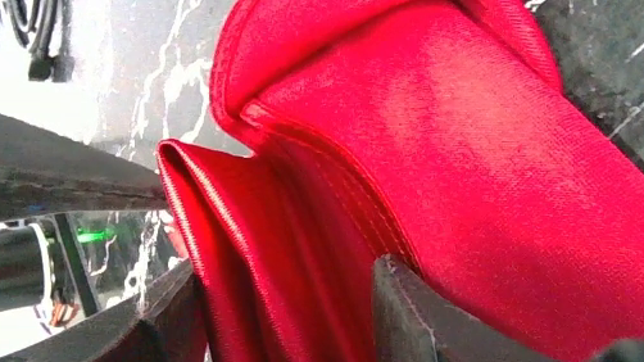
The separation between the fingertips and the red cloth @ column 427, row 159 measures 48mm.
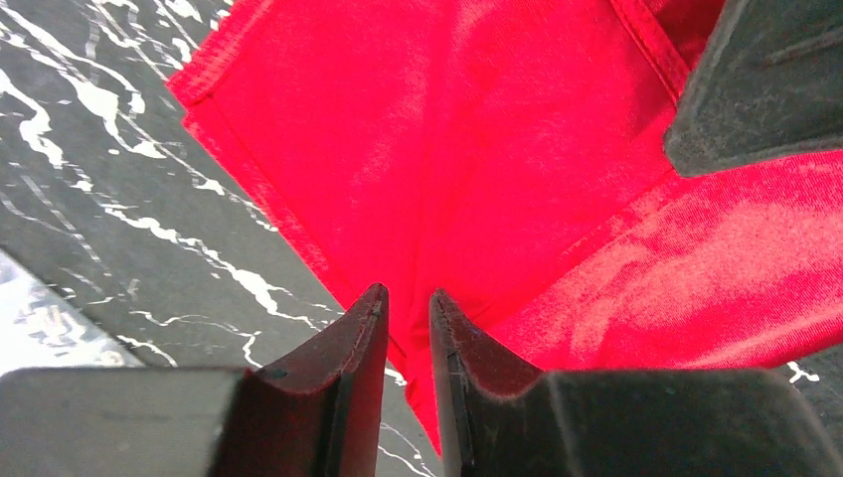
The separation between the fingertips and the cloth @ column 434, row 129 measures 65mm.
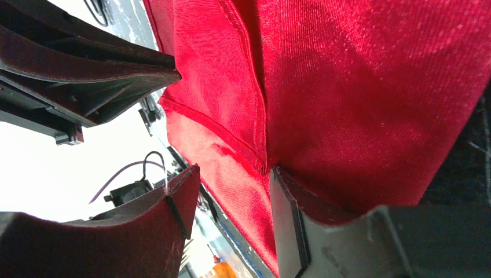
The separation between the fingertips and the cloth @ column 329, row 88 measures 81mm.
